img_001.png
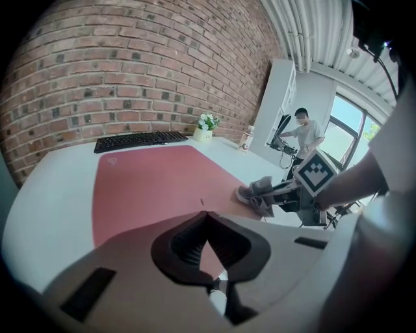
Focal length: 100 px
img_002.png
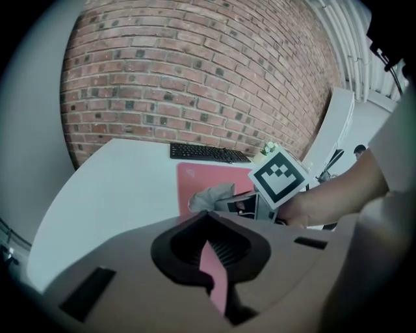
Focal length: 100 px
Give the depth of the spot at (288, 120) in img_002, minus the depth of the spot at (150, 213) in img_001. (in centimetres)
45.3 centimeters
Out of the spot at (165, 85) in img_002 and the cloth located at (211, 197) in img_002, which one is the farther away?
The spot at (165, 85) in img_002
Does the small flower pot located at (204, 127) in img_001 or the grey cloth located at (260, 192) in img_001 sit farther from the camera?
The small flower pot
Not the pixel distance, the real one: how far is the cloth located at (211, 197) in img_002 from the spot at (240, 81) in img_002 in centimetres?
Approximately 55.0 centimeters
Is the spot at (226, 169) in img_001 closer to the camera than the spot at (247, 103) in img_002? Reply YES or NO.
YES
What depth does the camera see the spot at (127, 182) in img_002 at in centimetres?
Approximately 22.2 centimeters
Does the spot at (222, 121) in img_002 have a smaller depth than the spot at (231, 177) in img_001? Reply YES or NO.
NO
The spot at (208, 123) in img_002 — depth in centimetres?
Approximately 49.2 centimeters
